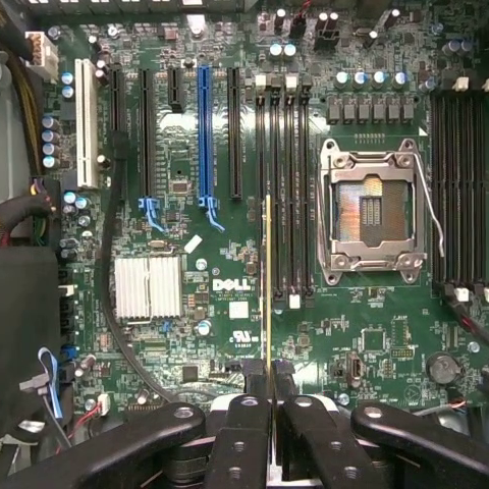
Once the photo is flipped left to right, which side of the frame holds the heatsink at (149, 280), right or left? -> right
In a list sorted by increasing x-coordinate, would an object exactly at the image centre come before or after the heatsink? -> after
